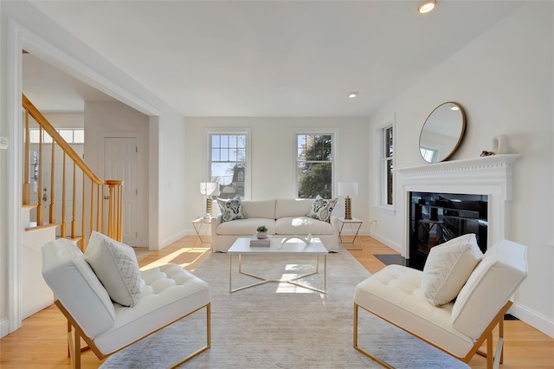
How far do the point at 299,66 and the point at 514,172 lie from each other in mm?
2443

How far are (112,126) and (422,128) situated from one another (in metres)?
5.14

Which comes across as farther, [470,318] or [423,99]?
[423,99]

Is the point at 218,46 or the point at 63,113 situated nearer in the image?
the point at 218,46

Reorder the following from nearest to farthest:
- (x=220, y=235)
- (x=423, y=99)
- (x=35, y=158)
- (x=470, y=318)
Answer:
(x=470, y=318) → (x=423, y=99) → (x=220, y=235) → (x=35, y=158)

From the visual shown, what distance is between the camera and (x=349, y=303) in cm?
247

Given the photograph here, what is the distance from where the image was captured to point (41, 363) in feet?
5.46

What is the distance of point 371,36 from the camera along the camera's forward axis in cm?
259

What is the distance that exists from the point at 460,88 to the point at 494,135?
755mm

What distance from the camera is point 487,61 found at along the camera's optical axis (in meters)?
2.53

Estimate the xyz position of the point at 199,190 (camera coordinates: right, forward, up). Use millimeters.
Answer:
(-1701, 5691, -124)

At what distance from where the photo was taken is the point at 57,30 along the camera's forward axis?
2.44 meters

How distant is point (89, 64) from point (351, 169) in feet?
15.6

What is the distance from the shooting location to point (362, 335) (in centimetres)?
195

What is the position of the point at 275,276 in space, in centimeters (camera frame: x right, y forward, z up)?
(-2, 320, -114)

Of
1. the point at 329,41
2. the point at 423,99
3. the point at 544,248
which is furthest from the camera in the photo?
the point at 423,99

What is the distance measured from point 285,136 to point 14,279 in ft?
15.3

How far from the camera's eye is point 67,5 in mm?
2182

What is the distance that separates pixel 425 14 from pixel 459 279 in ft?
7.15

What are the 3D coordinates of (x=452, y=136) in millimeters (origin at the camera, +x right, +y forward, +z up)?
(2001, 2959, 548)

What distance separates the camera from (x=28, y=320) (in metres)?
2.20

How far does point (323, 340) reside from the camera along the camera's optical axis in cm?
188
